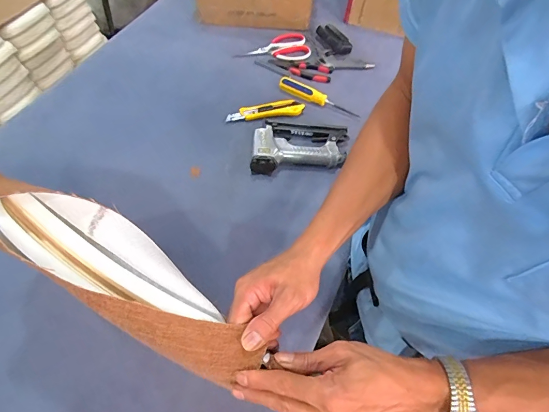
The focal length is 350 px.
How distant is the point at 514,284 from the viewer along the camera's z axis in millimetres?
252

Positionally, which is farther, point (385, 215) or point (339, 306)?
point (339, 306)

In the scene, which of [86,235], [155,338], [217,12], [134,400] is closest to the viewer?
[155,338]

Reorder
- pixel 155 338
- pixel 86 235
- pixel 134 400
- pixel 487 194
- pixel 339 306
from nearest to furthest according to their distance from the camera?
1. pixel 487 194
2. pixel 155 338
3. pixel 86 235
4. pixel 134 400
5. pixel 339 306

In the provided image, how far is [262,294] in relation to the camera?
1.121 ft

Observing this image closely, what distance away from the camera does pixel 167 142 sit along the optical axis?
737 mm

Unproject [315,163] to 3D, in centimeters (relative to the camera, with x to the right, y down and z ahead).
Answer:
(8.1, -8.1, 70.5)

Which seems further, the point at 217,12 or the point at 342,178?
the point at 217,12

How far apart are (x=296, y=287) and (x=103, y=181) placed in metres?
0.474

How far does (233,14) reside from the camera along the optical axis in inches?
36.71

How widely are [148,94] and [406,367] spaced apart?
756 mm

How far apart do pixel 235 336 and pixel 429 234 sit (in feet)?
0.681

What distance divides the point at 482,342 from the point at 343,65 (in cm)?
73.5

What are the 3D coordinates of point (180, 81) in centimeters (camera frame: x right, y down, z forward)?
(-22.1, -29.0, 84.4)

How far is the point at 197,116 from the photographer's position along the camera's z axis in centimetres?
78.8

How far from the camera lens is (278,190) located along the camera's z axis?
26.68 inches

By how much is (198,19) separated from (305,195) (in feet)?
1.942

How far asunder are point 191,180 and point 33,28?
122.6 centimetres

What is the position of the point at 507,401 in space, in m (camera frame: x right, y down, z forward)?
(0.183, 0.154, 0.273)

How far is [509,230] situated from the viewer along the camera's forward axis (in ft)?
0.790

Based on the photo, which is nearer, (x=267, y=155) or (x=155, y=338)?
(x=155, y=338)

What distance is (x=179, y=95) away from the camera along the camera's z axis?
32.38 inches

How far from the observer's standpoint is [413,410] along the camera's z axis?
29.3 centimetres
